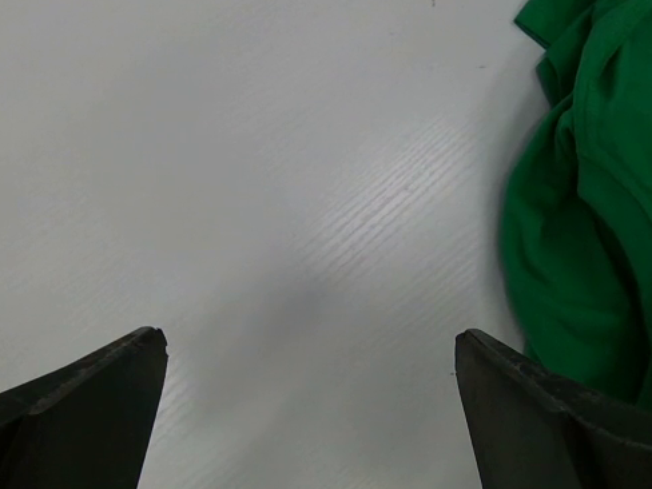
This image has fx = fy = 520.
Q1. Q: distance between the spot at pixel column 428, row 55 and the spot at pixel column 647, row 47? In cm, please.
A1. approx. 12.3 centimetres

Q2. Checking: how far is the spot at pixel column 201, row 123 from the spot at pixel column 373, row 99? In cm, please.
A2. approx. 10.2 centimetres

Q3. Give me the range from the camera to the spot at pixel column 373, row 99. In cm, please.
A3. approx. 31.6 centimetres

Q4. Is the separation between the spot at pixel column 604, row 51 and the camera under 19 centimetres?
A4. no

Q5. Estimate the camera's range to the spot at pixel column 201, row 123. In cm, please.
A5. approx. 30.0 centimetres

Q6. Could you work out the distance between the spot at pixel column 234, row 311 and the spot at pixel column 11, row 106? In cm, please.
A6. approx. 16.4 centimetres

